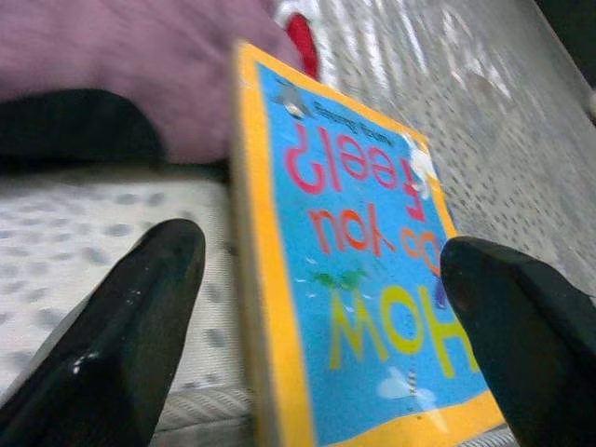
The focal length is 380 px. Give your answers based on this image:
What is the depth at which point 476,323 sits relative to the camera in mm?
87

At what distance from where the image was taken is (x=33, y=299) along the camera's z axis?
0.355ft

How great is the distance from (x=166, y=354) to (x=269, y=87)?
13.2 centimetres

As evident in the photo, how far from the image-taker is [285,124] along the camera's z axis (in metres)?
0.173

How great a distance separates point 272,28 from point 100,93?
0.112 meters

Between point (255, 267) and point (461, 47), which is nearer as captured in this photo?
point (255, 267)

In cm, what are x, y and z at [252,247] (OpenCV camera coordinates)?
(-1.7, 0.9, 13.8)

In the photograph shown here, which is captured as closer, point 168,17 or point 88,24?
point 88,24

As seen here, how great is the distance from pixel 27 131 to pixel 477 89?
48.4 centimetres

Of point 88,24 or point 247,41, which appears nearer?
point 88,24

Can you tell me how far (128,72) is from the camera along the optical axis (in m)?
0.116

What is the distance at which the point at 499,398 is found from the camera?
0.078 metres

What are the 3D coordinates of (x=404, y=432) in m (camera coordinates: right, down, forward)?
(0.040, 0.080, 0.142)

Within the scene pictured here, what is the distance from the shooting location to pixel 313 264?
0.150 m

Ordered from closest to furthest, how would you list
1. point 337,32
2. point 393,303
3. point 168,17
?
point 168,17
point 393,303
point 337,32

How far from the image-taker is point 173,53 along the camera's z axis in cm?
13.2

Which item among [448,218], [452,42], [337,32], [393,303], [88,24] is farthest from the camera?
[452,42]

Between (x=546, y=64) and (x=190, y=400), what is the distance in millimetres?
1106

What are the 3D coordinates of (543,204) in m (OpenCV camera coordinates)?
(0.260, -0.020, 0.400)

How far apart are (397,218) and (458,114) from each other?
23.5 centimetres

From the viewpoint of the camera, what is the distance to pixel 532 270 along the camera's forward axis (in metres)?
0.072

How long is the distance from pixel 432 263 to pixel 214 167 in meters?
0.127

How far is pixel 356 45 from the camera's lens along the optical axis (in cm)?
31.9
